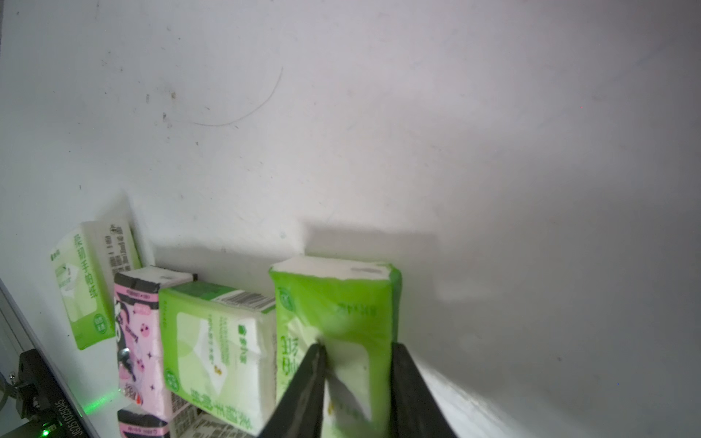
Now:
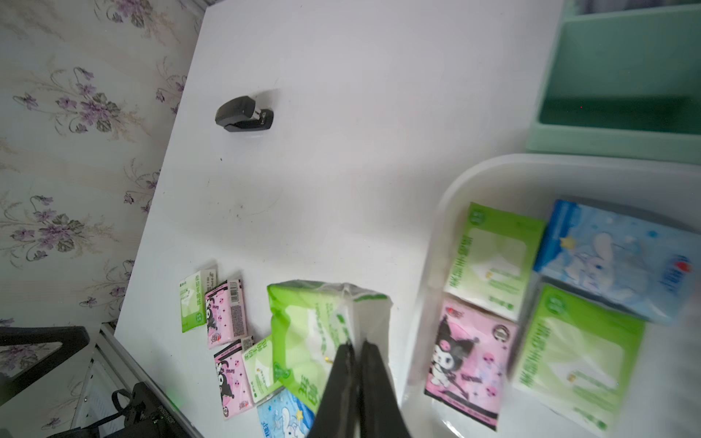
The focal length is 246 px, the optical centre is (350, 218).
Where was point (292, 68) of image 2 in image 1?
out of view
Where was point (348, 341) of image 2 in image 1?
moved
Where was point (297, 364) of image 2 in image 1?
moved
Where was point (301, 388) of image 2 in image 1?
moved
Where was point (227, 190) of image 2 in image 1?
[145, 40]
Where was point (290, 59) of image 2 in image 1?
out of view
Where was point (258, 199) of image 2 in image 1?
[222, 89]
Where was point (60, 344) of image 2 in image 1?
moved
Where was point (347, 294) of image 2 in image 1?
moved
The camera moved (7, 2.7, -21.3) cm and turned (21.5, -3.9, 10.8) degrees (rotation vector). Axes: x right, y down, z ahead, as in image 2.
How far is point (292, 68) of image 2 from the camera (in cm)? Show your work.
Same point in image 1: out of view, so can't triangulate
Estimated depth ≈ 37.4 cm
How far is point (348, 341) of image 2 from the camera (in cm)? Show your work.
Same point in image 1: it moved, so can't triangulate
Estimated depth ≈ 9.6 cm
